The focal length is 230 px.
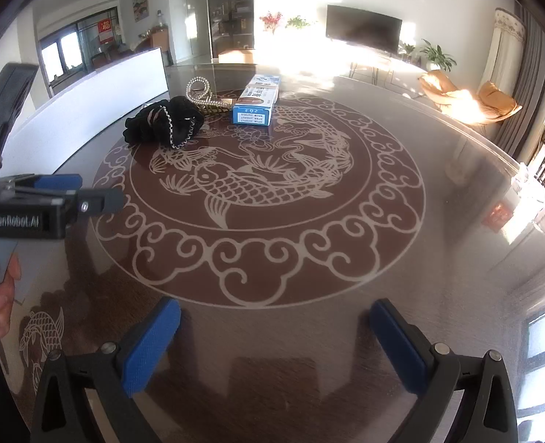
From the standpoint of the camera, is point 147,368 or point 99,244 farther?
point 99,244

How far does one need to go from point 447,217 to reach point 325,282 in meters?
0.131

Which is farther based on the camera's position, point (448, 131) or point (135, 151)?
point (448, 131)

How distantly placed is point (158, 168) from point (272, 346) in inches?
7.06

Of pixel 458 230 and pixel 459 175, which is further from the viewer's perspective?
pixel 459 175

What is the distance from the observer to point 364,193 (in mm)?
165

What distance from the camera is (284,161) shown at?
188mm

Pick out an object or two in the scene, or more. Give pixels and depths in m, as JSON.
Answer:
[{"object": "pouch", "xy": [163, 124], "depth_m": 0.192}, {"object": "box", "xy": [257, 100], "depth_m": 0.225}]

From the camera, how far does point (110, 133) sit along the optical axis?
0.260 metres

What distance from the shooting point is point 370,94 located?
0.337m

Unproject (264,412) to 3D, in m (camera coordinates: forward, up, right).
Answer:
(0.076, -0.088, -0.004)

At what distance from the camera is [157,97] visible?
339 mm

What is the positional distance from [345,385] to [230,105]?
0.290 metres

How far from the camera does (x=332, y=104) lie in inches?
11.15

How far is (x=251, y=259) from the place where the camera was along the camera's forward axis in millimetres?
129

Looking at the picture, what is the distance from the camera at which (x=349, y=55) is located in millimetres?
1958

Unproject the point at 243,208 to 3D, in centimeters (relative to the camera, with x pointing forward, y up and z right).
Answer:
(15.4, 0.9, -2.0)

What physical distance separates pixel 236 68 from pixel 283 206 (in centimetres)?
46.7
